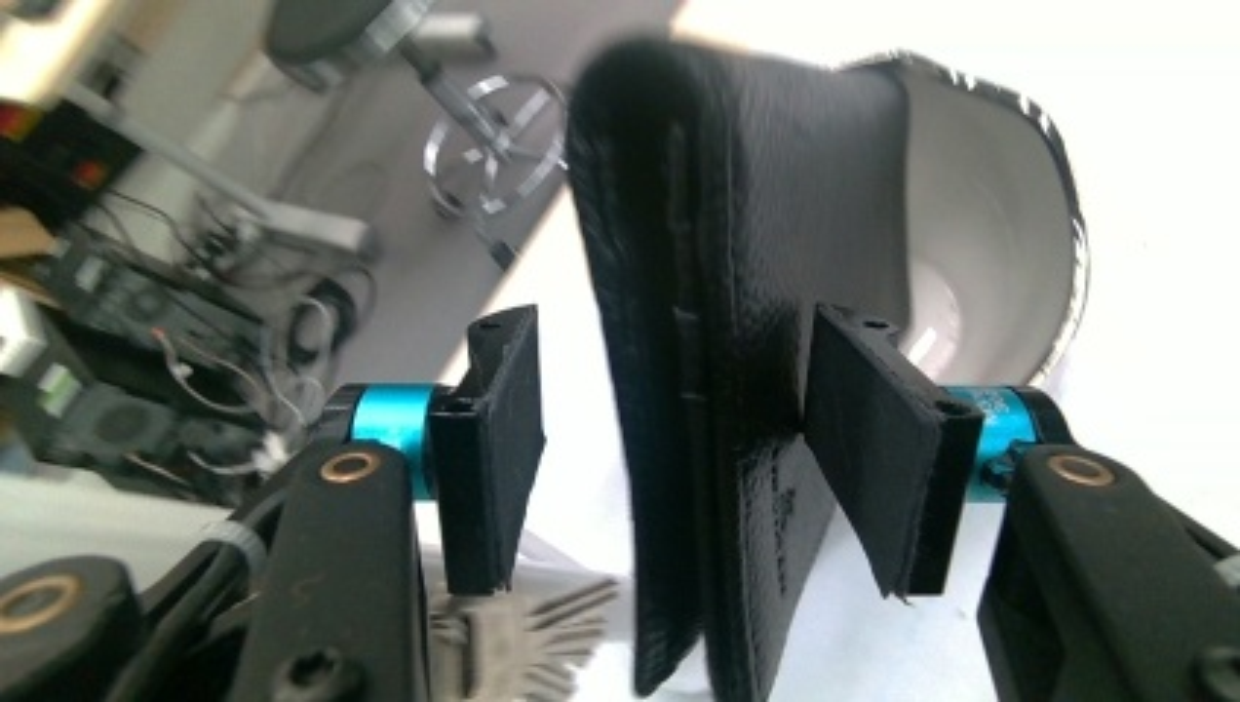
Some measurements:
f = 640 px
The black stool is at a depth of 1.30m.
